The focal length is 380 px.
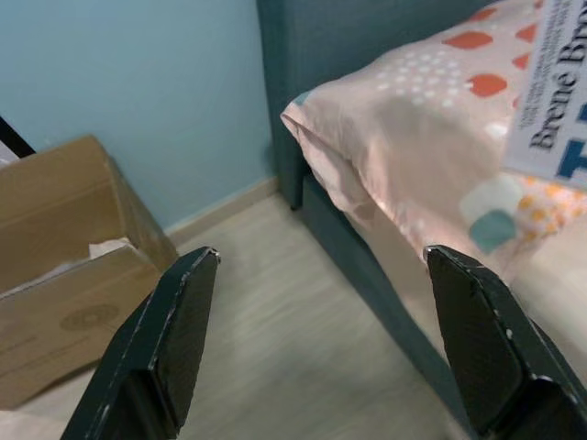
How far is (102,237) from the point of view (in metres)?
0.733

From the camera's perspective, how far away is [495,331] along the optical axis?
7.3cm

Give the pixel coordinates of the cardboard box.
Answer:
(64,266)

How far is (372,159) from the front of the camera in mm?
465

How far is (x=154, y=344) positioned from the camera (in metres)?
0.069

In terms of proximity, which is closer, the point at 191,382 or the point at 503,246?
the point at 191,382

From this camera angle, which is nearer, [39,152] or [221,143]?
[39,152]

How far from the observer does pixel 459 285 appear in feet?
0.294

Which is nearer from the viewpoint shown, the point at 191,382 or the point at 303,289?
the point at 191,382

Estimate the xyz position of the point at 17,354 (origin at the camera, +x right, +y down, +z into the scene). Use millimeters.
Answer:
(-451, 225, 597)

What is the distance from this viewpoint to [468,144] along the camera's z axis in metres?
0.423

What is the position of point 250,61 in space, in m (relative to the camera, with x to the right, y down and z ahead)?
(-0.082, -0.276, 0.665)

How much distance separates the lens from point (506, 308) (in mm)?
76

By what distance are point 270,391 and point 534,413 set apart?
2.654 feet

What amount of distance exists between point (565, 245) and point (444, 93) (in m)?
0.241

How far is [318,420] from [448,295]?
2.611 ft

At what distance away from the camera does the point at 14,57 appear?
48.5 centimetres
